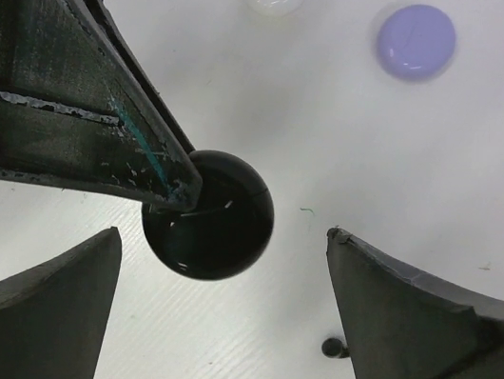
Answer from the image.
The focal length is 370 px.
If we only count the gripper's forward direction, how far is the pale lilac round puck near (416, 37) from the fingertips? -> 15.0 centimeters
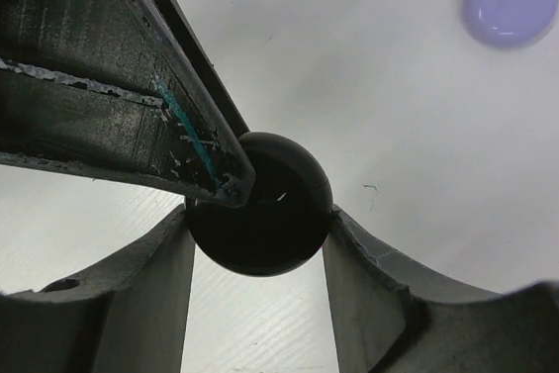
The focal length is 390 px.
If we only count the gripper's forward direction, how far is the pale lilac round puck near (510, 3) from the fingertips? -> 12.8 centimeters
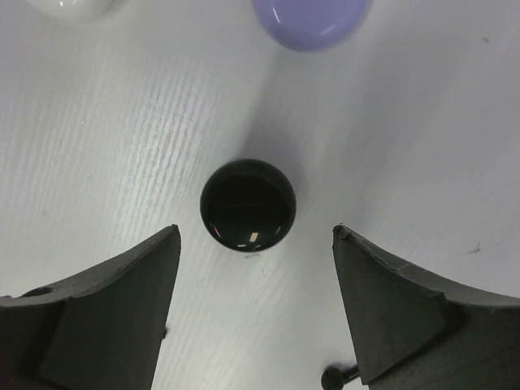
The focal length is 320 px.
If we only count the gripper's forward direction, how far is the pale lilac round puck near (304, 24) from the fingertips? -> 5.6 centimeters
